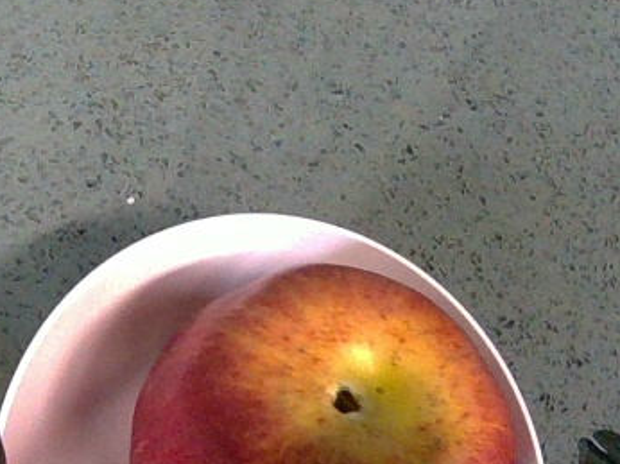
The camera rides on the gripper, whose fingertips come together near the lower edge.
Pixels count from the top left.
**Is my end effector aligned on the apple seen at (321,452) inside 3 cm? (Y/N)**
Y

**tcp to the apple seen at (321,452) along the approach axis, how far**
0.5 in

